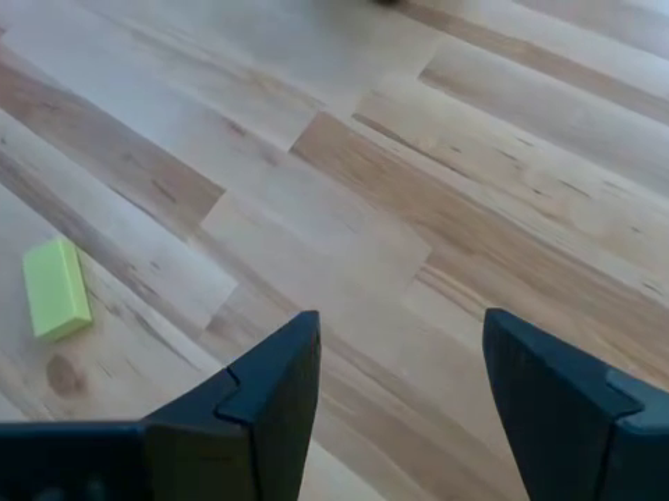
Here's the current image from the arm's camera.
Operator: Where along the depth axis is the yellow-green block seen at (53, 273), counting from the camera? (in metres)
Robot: 0.285 m.
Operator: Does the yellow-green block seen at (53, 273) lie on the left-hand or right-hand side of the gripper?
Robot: Left, that's it.
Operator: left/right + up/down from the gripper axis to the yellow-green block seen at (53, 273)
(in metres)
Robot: Move 0.210 m left and 0.057 m down.
